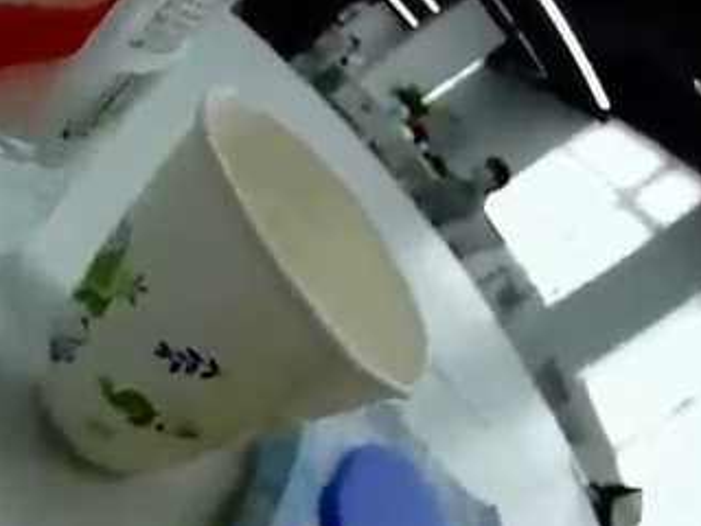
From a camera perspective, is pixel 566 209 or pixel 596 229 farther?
pixel 566 209

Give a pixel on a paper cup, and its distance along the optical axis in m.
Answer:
(228, 292), 0.067 m

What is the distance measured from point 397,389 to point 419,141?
3586 millimetres

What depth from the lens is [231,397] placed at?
0.248 feet

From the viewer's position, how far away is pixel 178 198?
0.237ft

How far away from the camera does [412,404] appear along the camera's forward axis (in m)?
0.313

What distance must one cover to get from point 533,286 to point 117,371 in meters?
3.533

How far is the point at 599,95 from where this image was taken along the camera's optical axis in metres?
3.909

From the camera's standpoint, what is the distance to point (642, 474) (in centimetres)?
197.2

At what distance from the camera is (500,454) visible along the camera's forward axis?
0.458m

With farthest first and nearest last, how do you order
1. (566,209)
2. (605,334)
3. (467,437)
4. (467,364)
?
(566,209), (605,334), (467,364), (467,437)

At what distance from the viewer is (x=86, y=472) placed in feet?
0.311

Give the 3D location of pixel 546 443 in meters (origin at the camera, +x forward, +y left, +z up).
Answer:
(0.851, -0.420, -0.344)

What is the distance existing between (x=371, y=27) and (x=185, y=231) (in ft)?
19.667

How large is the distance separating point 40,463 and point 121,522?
1.05 inches

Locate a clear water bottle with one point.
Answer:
(31, 29)

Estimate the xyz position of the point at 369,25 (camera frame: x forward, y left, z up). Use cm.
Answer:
(528.1, -35.9, 295.8)

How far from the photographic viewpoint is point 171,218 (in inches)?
2.84

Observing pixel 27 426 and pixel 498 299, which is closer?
pixel 27 426

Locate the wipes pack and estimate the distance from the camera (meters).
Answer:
(397, 522), 0.182 meters
